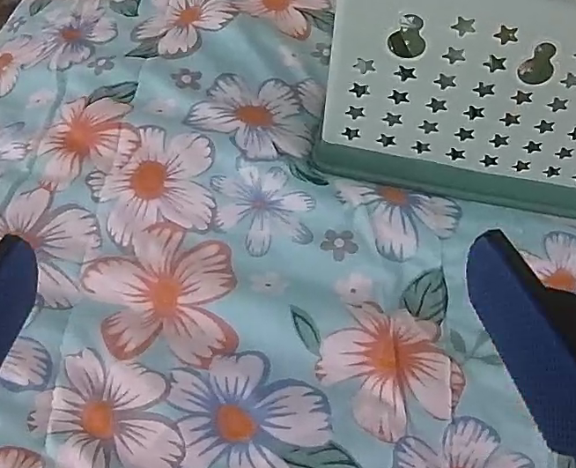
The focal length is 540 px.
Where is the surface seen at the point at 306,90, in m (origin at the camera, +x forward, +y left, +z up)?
(0.316, -0.012, 0.086)

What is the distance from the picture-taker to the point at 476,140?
0.257 metres

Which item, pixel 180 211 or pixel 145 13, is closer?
pixel 180 211

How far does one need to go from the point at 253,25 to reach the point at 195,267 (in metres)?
0.164

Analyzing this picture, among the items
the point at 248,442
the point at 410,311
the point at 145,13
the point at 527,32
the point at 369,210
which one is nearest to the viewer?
the point at 527,32

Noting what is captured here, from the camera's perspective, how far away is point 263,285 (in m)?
0.256

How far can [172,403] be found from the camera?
22.4 cm

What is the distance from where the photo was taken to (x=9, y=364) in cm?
22.2

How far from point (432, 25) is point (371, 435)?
173 mm

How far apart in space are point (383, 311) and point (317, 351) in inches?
1.45

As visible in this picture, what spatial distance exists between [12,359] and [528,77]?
0.262 m

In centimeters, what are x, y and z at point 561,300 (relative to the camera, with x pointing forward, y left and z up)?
(9.0, -4.9, -1.5)

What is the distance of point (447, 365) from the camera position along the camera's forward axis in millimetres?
240

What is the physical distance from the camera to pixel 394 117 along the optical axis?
26.0cm

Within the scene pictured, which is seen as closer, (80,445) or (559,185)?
(80,445)

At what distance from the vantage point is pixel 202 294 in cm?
24.8

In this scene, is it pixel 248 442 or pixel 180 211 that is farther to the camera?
pixel 180 211

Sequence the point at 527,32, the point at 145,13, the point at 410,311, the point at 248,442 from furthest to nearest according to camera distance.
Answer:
the point at 145,13 > the point at 410,311 > the point at 248,442 > the point at 527,32

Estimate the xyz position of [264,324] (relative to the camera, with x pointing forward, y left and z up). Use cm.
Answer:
(24.5, 1.0, -4.2)

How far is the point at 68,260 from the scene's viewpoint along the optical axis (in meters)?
0.249

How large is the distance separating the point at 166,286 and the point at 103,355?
44 mm

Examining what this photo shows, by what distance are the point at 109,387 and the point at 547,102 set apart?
23.2 centimetres

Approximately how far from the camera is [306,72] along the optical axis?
1.049ft
